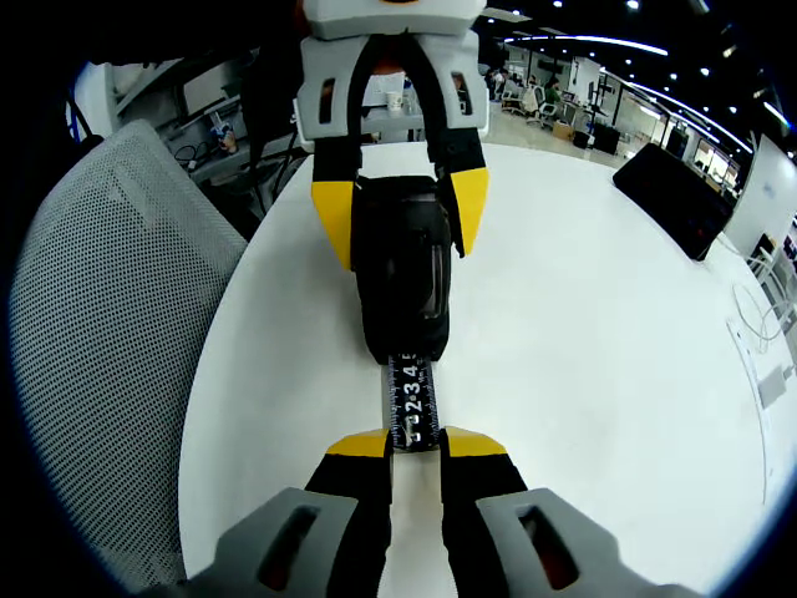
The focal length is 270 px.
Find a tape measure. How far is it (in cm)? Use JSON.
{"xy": [411, 385], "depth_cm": 13.2}
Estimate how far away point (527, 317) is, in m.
0.169
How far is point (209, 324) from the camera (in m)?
0.193
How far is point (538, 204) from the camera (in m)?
0.268
